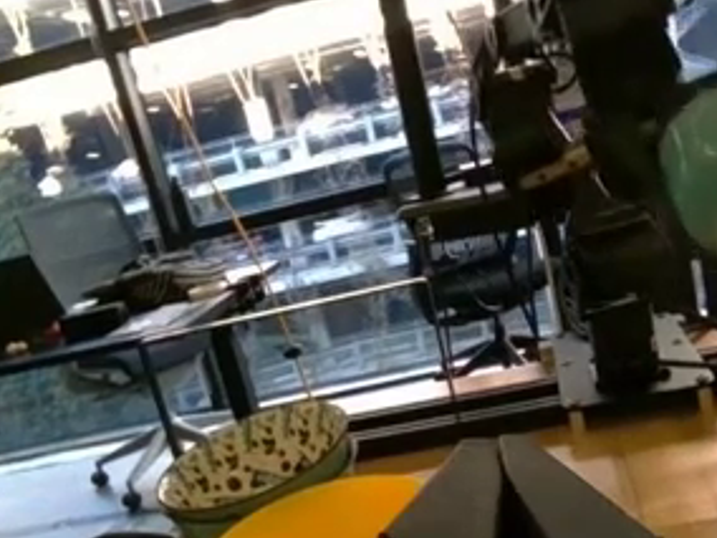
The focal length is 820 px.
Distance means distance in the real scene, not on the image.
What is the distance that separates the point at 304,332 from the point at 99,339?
1.36 m

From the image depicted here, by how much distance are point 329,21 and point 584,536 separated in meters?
3.34

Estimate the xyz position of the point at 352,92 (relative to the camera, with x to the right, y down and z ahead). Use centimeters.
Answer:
(-1.9, -69.3, 329.8)

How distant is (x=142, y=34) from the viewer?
333.7 cm

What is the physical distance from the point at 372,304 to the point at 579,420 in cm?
270.3

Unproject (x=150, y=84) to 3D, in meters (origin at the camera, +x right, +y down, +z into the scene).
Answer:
(-0.825, -0.730, 3.390)

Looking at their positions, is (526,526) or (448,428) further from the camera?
(448,428)

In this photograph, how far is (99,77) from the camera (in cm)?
340.8

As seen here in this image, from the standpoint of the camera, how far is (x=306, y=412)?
1.684ft

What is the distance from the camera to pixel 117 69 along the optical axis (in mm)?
3369

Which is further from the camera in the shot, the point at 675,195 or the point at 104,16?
the point at 104,16

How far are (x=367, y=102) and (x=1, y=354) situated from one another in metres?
1.69

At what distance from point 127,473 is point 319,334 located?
0.94 m

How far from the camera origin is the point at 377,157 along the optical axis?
332.5 cm

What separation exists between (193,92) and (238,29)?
30.8 cm

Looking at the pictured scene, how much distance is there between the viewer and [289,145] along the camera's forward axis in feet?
11.03

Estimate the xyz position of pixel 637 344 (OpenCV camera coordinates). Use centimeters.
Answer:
(24.3, 6.6, 69.1)

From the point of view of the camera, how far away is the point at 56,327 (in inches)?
91.89

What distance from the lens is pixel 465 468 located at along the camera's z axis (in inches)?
3.50

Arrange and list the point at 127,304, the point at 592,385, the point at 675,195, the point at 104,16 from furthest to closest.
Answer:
the point at 104,16, the point at 127,304, the point at 592,385, the point at 675,195

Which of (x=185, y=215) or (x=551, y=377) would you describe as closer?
(x=551, y=377)

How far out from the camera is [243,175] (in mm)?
3403

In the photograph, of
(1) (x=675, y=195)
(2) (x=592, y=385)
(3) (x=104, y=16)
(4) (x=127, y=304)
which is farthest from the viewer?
(3) (x=104, y=16)
